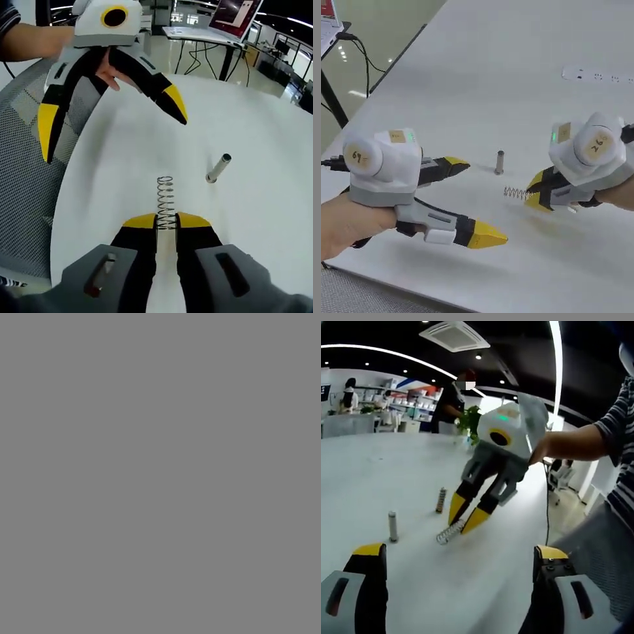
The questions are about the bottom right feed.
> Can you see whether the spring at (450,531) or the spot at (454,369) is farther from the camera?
The spot at (454,369).
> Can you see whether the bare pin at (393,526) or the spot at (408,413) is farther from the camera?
The spot at (408,413).
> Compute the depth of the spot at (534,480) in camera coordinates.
75.3 centimeters.
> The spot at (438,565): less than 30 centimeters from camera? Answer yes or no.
Yes.
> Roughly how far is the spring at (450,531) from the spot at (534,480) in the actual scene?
68.7 centimeters.
